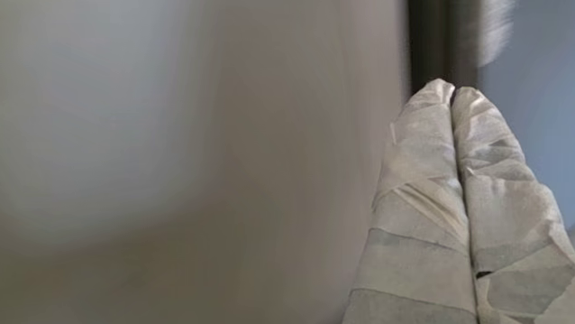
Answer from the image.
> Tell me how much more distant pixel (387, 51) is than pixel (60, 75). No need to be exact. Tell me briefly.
Close to 6 inches.
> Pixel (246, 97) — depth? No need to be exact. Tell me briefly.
21 inches, roughly.
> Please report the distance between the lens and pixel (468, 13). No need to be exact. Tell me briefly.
Around 21 inches.
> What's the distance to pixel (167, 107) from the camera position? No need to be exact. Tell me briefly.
20 inches, roughly.
